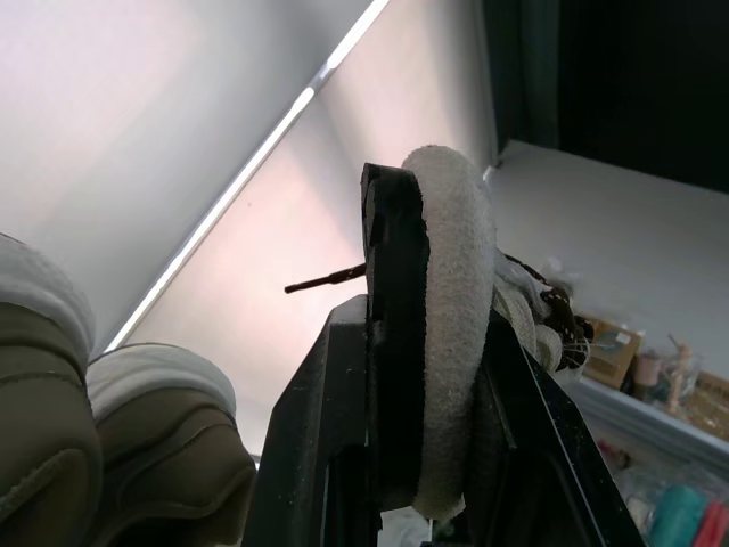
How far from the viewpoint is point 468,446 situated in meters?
0.068

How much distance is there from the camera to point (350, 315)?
78 millimetres

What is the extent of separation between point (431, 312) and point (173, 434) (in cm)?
16.0

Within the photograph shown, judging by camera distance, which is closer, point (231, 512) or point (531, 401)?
point (531, 401)

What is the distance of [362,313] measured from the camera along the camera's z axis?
78mm

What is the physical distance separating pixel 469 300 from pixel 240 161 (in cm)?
112.2

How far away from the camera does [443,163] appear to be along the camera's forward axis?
78mm

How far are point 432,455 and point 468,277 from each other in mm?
27

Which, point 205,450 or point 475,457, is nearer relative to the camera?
point 475,457

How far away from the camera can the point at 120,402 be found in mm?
197

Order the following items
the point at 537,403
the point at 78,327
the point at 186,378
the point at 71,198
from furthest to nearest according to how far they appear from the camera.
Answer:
1. the point at 71,198
2. the point at 186,378
3. the point at 78,327
4. the point at 537,403

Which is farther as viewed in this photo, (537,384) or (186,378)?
(186,378)

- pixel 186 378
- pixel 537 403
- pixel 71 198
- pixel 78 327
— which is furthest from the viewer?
pixel 71 198

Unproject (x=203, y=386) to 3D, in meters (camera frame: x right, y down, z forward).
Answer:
(-0.076, 0.054, 0.213)

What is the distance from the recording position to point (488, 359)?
2.71 inches

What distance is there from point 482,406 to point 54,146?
960 millimetres

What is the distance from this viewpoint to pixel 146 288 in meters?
1.036

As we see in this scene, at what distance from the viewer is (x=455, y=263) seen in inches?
2.64

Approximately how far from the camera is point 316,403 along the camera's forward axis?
0.062 metres

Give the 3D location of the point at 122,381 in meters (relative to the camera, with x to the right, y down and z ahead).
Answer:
(-0.109, 0.049, 0.203)

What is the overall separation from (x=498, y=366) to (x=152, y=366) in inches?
7.33

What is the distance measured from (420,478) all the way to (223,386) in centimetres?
18.8

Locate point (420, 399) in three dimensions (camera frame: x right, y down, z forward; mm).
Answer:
(8, 19, 67)
